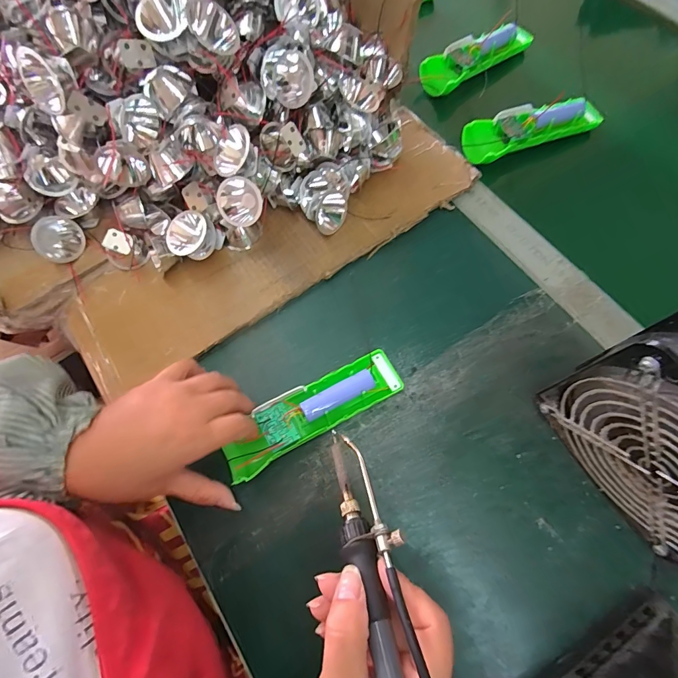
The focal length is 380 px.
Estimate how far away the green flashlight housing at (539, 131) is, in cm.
42.8
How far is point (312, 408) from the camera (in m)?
0.308
